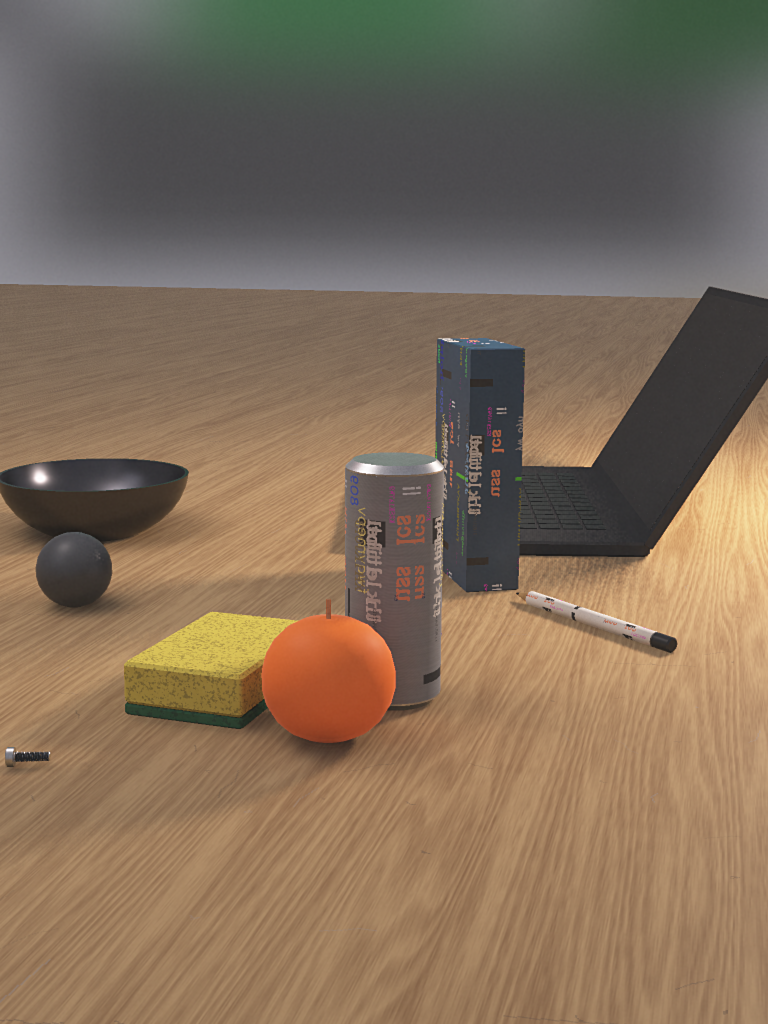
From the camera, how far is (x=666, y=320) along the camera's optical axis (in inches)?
153.54

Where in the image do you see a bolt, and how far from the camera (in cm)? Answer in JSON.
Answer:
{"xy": [24, 756], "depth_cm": 66.7}

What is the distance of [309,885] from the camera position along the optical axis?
0.55 metres

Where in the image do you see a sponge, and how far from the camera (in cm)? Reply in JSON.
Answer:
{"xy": [204, 671], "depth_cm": 72.1}

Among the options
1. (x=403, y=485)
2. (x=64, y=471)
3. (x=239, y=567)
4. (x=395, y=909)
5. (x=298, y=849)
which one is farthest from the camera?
(x=64, y=471)

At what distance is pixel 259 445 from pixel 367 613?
0.92 m

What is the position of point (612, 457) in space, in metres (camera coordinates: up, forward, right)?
(0.054, 1.375, 0.226)

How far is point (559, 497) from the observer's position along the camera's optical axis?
1.28 m

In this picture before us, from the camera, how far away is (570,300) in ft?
16.10

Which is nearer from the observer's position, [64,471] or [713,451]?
[713,451]

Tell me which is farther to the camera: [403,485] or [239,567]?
[239,567]

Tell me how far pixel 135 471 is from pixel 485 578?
1.275 feet

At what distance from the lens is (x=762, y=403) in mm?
2075

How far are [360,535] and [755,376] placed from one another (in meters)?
0.47

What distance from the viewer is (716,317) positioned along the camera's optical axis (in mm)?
1299

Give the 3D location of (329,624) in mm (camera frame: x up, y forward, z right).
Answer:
(-56, 691, -27)

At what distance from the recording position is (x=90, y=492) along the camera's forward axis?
108.7cm

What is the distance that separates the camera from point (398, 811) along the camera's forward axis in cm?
62.1

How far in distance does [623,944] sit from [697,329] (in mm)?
926
